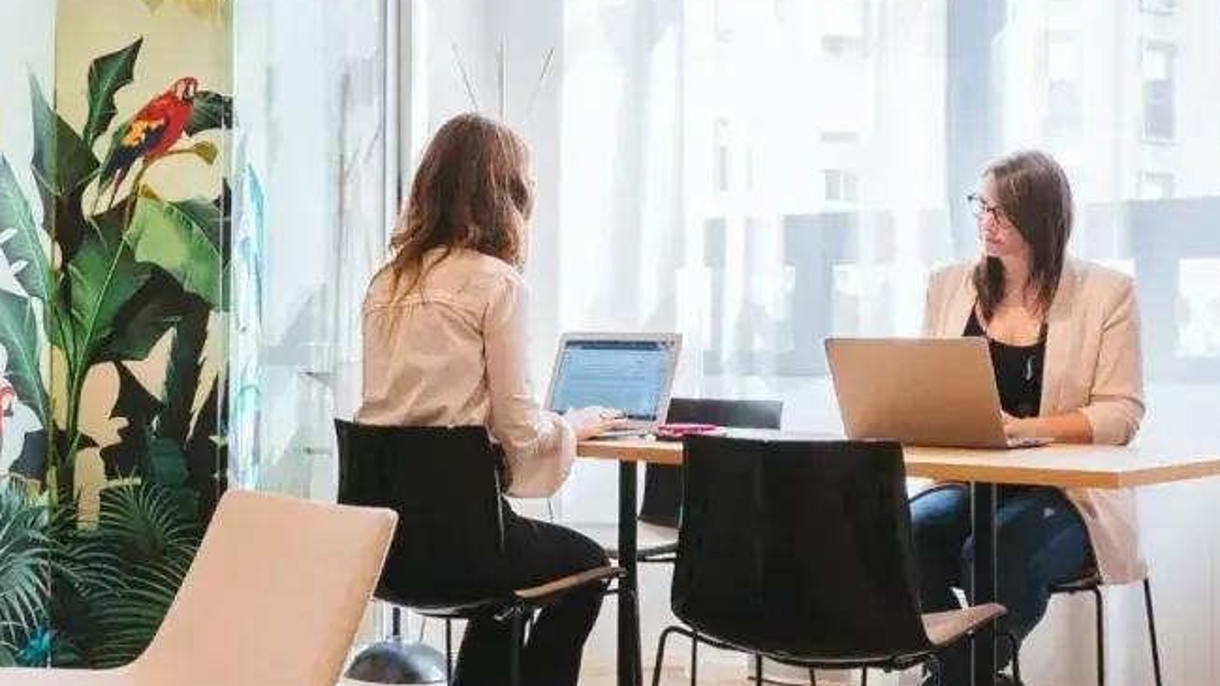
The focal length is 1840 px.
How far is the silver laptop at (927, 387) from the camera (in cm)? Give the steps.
Opposite edges: (834, 393), (998, 393)
Physical size ≈ 27.9 cm
Size in the image = 998 - 834 = 164 px
Distance = focal length × physical size / size in the image = 1840 × 27.9 / 164 = 313.0 cm
